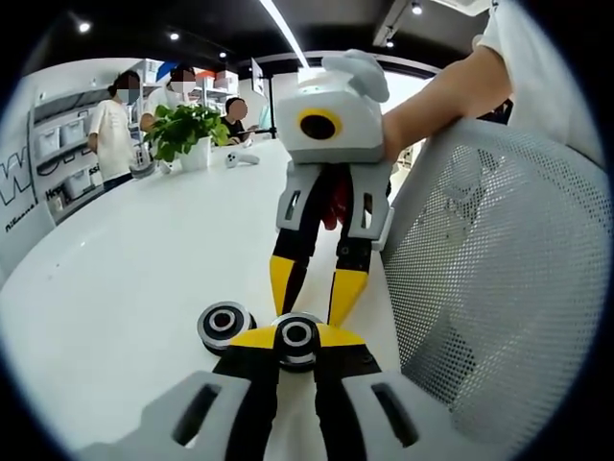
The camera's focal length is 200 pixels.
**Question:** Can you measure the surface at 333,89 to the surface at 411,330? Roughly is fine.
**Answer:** about 19 cm

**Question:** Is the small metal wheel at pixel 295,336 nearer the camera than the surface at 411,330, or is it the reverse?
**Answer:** the small metal wheel at pixel 295,336

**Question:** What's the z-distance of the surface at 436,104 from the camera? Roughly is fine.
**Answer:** about 16 cm

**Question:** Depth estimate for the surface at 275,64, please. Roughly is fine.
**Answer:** about 398 cm

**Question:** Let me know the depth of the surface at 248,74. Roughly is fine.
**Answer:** about 416 cm

